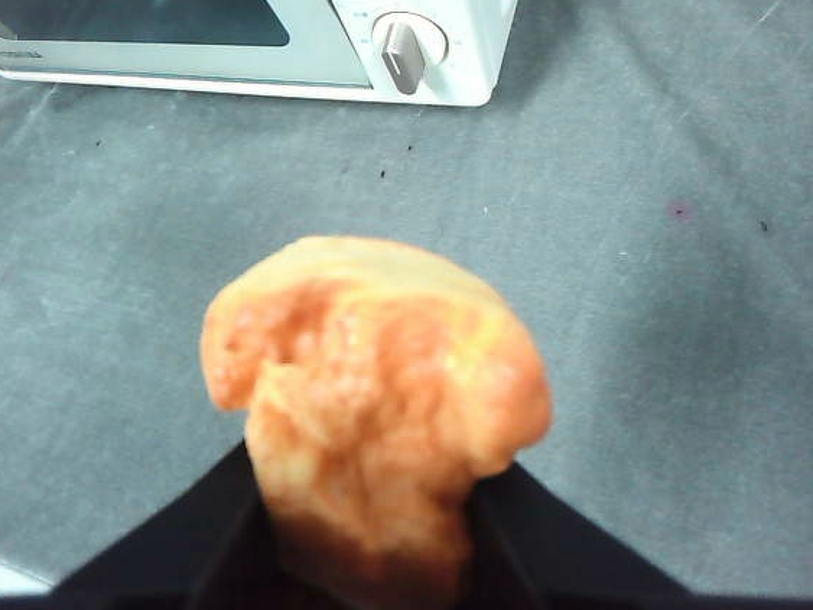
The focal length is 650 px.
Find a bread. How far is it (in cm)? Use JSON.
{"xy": [373, 393], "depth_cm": 7.9}
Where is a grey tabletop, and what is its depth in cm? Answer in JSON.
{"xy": [640, 278], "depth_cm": 30.8}
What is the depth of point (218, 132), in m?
0.427
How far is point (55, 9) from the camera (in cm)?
41.4
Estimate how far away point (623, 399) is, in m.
0.291
